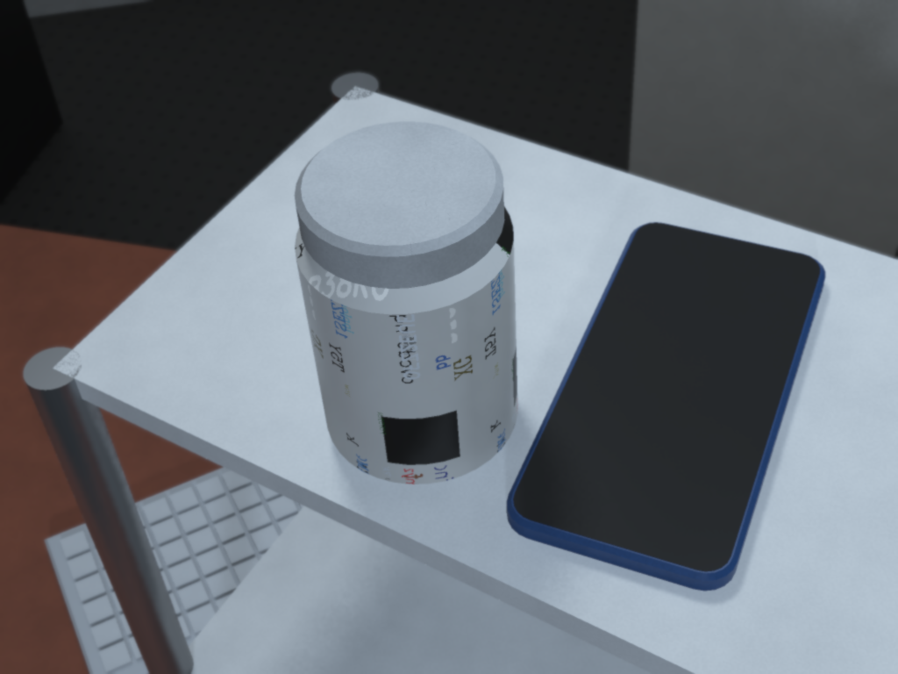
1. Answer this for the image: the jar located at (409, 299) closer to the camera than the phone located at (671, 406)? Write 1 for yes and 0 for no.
1
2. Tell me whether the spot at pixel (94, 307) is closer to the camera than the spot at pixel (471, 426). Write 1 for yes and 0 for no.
0
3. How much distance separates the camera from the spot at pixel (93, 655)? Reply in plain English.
About 80.8 centimetres from the camera.
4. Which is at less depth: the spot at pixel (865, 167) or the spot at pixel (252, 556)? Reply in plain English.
The spot at pixel (252, 556), it seems.
